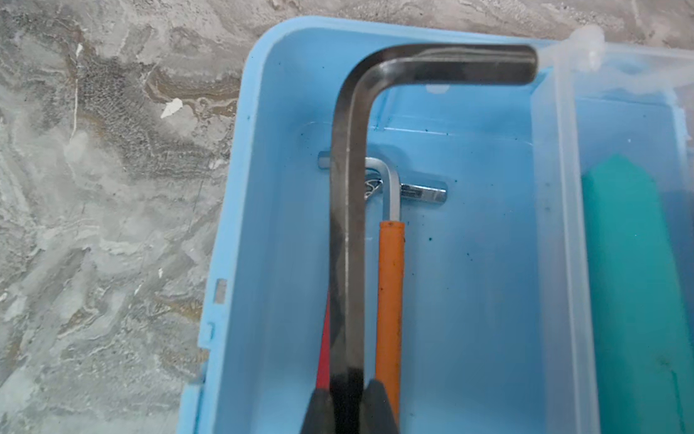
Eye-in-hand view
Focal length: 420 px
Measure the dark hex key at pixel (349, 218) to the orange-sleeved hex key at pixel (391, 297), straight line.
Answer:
~8.7 cm
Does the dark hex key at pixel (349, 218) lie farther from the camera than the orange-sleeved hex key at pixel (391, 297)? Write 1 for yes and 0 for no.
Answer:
0
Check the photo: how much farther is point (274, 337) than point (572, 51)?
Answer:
~6.8 cm
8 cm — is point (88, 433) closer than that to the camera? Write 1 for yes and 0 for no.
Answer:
0
